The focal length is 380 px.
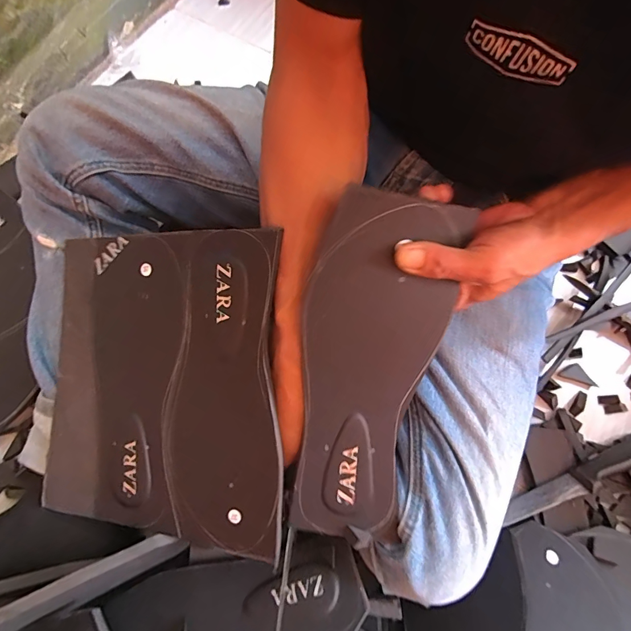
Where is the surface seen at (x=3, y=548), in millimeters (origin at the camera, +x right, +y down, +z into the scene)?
(-283, 211, 344)

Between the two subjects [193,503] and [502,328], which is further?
[502,328]

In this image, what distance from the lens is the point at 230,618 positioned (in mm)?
322

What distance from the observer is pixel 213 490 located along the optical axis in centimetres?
30.7

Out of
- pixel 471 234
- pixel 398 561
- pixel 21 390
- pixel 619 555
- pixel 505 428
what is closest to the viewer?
pixel 471 234

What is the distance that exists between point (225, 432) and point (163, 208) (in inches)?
9.65

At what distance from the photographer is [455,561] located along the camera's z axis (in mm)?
286

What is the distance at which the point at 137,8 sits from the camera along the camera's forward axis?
0.63m

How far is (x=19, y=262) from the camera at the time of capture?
0.48 metres

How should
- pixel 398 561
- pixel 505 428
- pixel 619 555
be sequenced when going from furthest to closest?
pixel 619 555, pixel 505 428, pixel 398 561

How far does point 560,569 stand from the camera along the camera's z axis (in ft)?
1.14

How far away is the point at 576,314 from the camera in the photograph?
487mm

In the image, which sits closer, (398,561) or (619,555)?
(398,561)

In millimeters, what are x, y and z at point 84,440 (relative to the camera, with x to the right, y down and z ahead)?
(-209, 113, 345)

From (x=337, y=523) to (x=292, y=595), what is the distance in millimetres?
90

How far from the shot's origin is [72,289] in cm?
35.7

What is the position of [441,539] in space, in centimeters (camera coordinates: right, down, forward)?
(9.5, 16.9, 28.7)

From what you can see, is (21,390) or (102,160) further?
(21,390)

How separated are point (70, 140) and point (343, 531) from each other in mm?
415

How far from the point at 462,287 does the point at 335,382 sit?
0.372 feet

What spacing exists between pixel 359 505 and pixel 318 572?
0.09 metres

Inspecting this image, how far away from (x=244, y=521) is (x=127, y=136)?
36.1 centimetres

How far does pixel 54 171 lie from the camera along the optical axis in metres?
0.35
